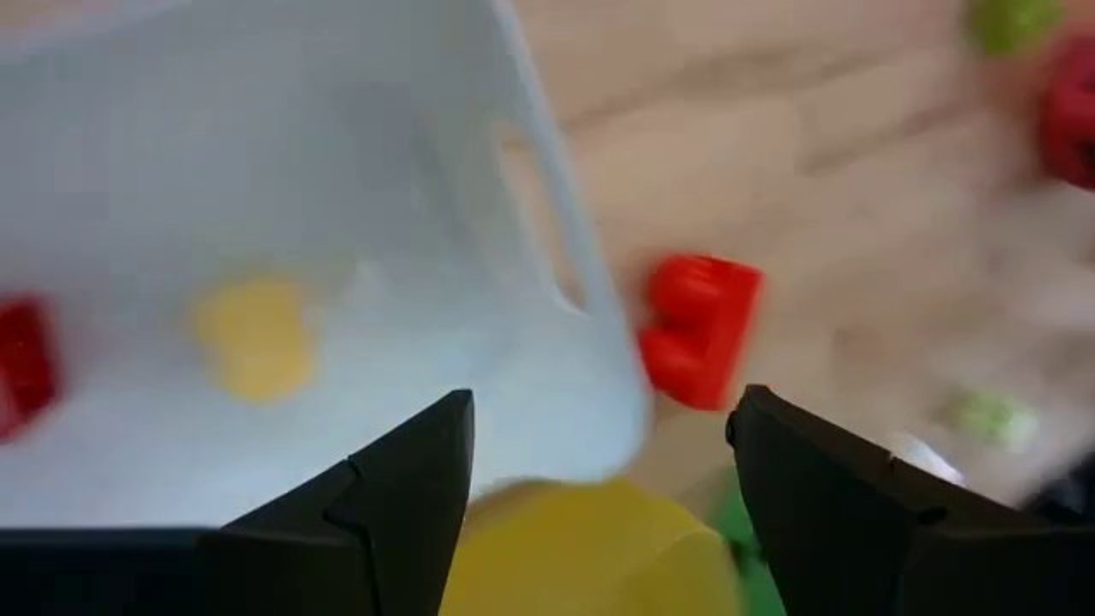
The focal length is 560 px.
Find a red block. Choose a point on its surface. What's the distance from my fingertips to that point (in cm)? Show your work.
Where the fingertips would meet: pixel (603, 410), depth ≈ 11.0 cm
Red block: pixel (702, 288), depth ≈ 22.3 cm
Forward = object depth - fingertip depth = 22.3 - 11.0 = 11.3 cm
Right of the fingertips ≈ 5.0 cm
Down from the fingertips ≈ -2.9 cm
Total distance = sqrt(forward^2 + right^2 + down^2) = sqrt(11.3^2 + 5.0^2 + (-2.9)^2) = 12.7 cm
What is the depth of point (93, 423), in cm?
16.7
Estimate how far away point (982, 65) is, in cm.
30.5
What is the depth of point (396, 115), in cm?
18.6
